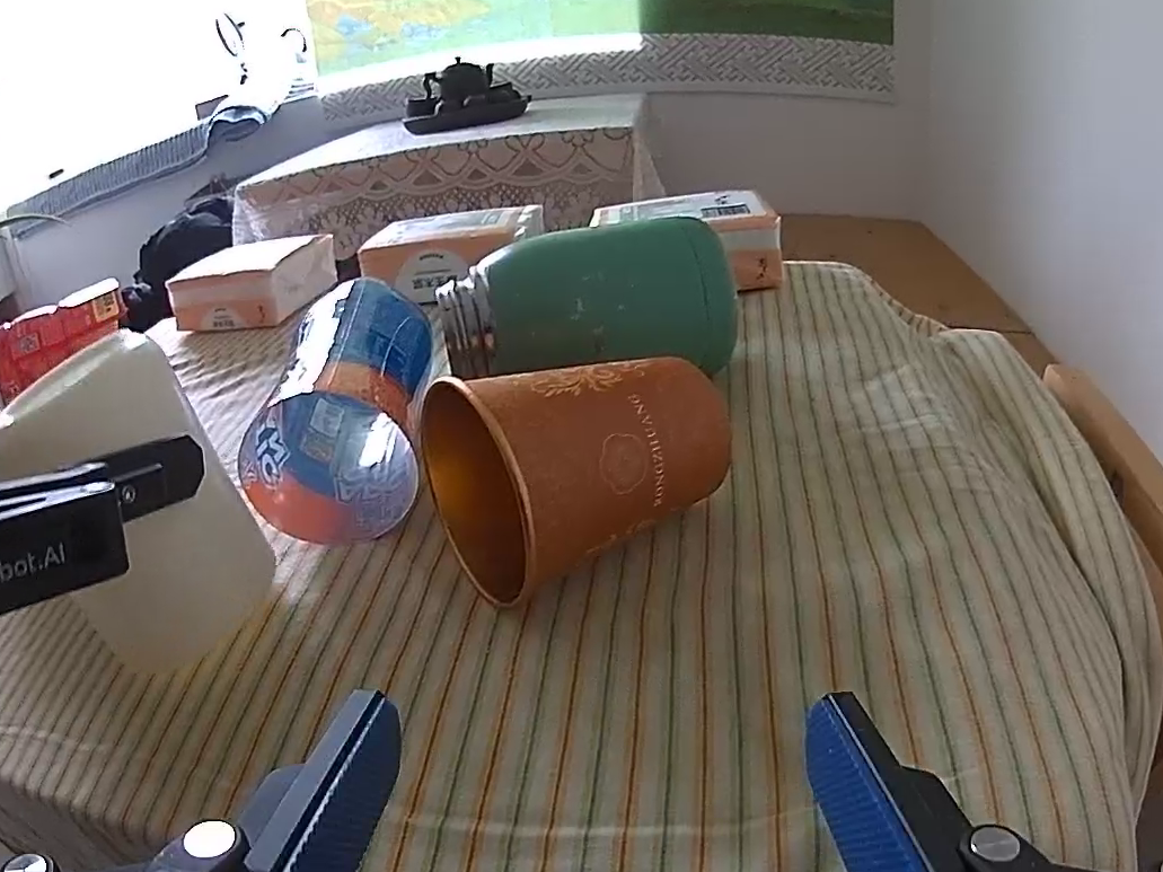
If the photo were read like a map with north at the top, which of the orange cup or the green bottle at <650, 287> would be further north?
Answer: The green bottle
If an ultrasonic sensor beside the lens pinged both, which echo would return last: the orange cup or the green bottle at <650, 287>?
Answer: The green bottle
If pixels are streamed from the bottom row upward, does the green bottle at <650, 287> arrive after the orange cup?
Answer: Yes
